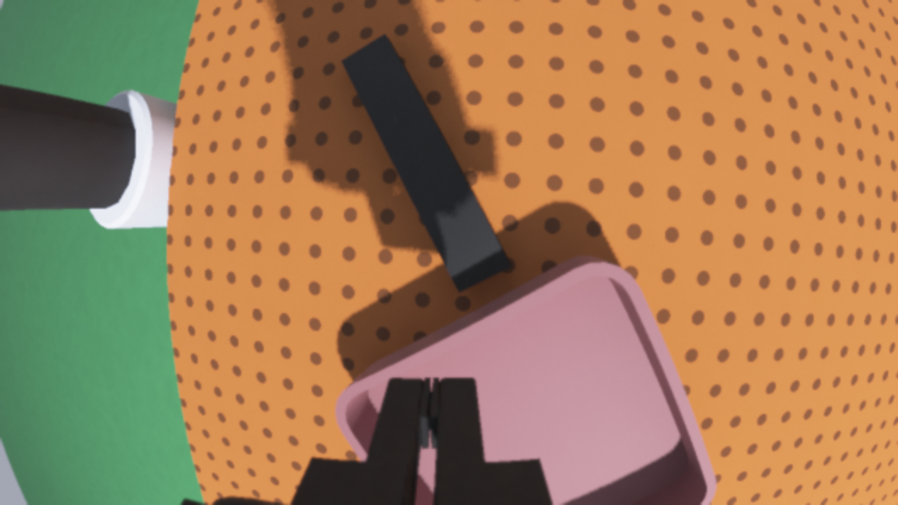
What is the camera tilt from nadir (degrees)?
11 deg

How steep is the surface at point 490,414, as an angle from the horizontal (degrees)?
0 deg

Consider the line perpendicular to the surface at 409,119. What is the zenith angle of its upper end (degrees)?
0 deg

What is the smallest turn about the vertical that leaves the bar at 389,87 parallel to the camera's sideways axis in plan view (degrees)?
62 deg

